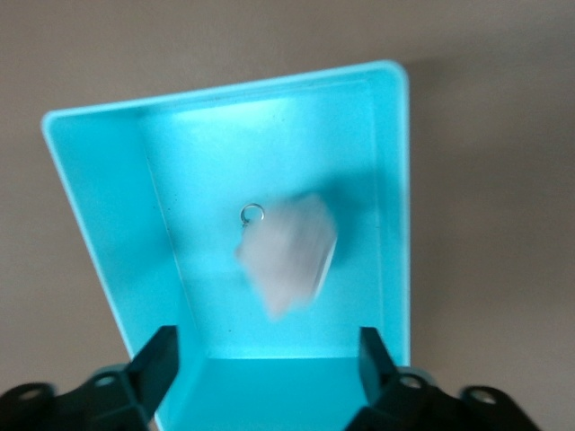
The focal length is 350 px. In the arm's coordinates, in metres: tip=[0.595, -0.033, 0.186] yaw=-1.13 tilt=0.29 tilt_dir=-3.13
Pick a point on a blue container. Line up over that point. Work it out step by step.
Blue container: pixel (160, 172)
Going straight down, the gripper lands at: (303, 213)
Offset right in the image ≈ -0.144 m
Offset up in the image ≈ 0.041 m
Image right, in the arm's axes = (cos(yaw), sin(yaw)) = (cos(-1.13), sin(-1.13)) = (0.427, -0.904)
Image up, in the arm's axes = (-sin(yaw), cos(yaw)) = (0.904, 0.427)
Move = offset right × image right + offset up × image up = -0.144 × (0.427, -0.904) + 0.041 × (0.904, 0.427) = (-0.024, 0.148) m
Goal = tip + move = (0.595, -0.033) + (-0.024, 0.148) = (0.571, 0.115) m
Length of the move = √((-0.024)² + 0.148²) = 0.150 m
Lined up before moving (within 0.02 m)? 0.150 ≥ 0.02, so no
